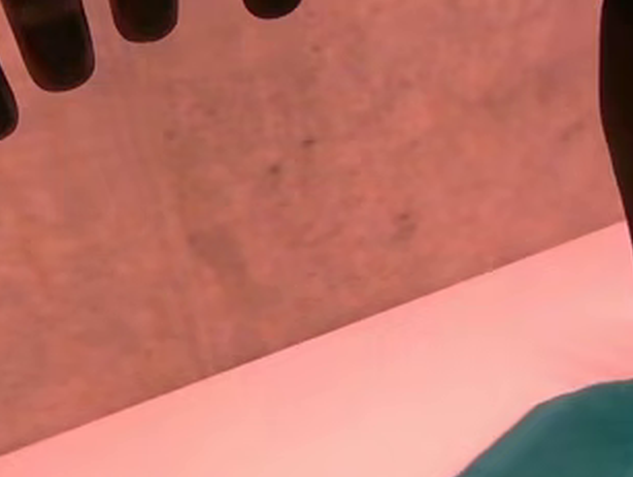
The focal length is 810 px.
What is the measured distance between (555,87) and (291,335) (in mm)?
358

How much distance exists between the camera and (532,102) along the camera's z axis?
31.56 inches

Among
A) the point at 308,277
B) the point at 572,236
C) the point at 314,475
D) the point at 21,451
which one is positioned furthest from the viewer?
the point at 572,236

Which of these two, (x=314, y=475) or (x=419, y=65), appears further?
(x=419, y=65)

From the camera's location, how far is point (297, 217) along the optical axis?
707mm

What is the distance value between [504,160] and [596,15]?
0.175 meters

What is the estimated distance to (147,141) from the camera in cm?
64.6

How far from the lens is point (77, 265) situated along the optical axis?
0.630 m

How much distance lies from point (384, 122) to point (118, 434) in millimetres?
353

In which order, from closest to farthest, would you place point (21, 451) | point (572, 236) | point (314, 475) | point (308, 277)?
point (314, 475), point (21, 451), point (308, 277), point (572, 236)

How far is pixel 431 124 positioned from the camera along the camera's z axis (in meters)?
0.755

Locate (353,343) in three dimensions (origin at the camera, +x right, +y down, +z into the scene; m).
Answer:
(0.031, 0.089, 0.675)

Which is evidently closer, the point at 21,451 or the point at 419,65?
the point at 21,451

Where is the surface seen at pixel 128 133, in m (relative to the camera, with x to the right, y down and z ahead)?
(-0.147, -0.081, 0.639)

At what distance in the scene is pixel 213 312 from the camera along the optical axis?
0.682 m

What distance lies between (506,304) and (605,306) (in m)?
0.088

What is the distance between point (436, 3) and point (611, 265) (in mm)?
279

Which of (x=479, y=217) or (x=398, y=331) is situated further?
(x=479, y=217)

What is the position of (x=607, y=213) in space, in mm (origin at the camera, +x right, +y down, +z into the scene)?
(303, -24, 856)

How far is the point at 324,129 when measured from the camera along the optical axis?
71.0 centimetres

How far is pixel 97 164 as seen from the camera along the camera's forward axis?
0.631 m

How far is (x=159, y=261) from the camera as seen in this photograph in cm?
65.8

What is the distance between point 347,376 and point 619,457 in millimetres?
245
